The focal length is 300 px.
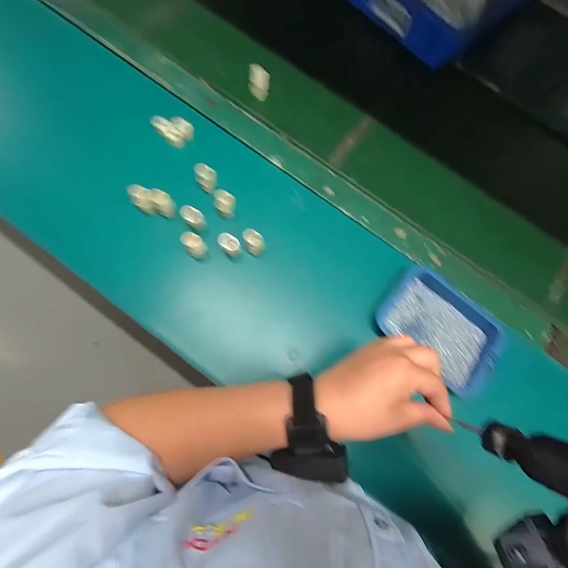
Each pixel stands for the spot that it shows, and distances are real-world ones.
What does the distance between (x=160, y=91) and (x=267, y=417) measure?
0.536 metres

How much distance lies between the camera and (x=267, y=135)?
19.13 inches

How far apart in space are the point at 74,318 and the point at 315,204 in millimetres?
913

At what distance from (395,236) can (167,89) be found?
17.56 inches

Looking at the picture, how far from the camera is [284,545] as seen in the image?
7.04 inches

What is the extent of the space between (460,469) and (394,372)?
0.835ft

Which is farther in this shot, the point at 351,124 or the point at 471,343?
the point at 351,124

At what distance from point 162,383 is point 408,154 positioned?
86.8cm

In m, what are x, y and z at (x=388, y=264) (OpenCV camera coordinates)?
(0.162, -0.030, 0.460)

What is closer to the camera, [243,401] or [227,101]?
[243,401]

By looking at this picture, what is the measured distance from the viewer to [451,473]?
1.274ft

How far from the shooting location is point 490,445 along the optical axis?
227 mm

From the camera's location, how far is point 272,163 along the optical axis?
47.1 cm

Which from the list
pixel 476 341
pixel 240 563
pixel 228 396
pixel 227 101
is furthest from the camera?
pixel 227 101

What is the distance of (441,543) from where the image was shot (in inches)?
13.88

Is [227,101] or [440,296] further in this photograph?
[227,101]

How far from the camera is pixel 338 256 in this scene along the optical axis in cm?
48.5

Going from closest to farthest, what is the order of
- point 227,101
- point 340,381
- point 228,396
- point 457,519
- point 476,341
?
point 340,381 < point 228,396 < point 457,519 < point 476,341 < point 227,101

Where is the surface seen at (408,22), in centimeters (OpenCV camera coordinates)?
(22.9, -48.2, 55.2)

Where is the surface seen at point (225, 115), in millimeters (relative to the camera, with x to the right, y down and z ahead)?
(-96, -275, 489)

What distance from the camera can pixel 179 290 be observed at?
0.763 m

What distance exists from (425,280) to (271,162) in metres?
0.294

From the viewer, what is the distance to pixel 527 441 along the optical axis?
21.3cm
